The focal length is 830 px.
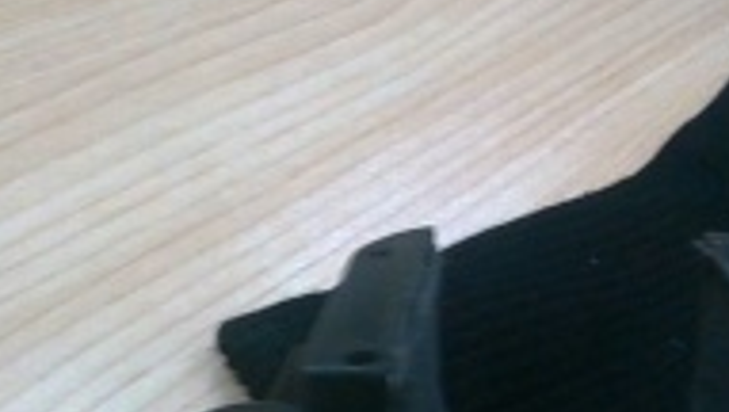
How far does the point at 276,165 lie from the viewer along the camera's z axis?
0.17m

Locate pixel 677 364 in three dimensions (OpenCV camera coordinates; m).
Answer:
(0.053, 0.027, 0.133)

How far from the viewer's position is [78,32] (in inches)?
7.80

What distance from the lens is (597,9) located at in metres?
0.22

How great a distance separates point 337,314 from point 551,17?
0.16 metres

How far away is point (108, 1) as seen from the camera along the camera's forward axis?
0.21m

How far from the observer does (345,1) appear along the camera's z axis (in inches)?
8.47

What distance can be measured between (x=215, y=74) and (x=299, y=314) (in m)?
0.08

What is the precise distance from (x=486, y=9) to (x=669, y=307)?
103mm

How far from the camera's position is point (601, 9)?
22.4 cm

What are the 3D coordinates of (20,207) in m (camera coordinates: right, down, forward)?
(-0.062, 0.001, 0.161)

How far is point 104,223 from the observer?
0.16 meters

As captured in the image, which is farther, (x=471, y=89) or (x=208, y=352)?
(x=471, y=89)

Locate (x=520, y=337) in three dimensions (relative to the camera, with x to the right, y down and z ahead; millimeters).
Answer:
(27, 22, 136)

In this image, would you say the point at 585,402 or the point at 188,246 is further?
the point at 188,246

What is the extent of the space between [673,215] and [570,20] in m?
0.07

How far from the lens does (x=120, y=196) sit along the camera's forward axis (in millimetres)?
165

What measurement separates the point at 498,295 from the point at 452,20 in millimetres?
93

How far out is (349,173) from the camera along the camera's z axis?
0.570 feet

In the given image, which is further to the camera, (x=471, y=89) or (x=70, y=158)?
(x=471, y=89)

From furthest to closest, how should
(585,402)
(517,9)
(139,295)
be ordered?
1. (517,9)
2. (139,295)
3. (585,402)

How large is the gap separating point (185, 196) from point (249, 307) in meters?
0.03

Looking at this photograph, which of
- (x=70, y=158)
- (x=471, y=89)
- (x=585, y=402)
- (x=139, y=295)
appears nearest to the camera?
(x=585, y=402)
